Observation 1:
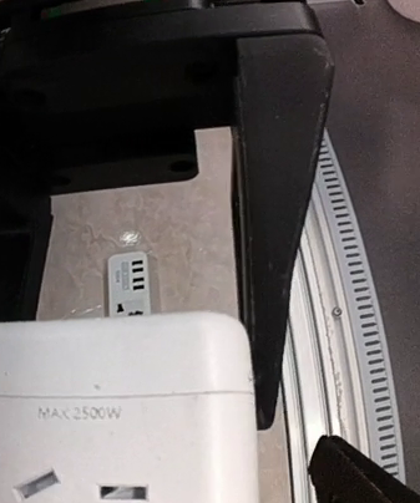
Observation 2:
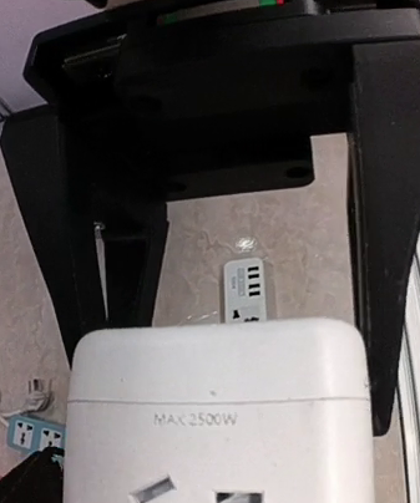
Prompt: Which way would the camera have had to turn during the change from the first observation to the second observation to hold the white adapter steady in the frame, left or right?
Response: Right.

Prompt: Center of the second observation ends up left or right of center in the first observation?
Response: Left.

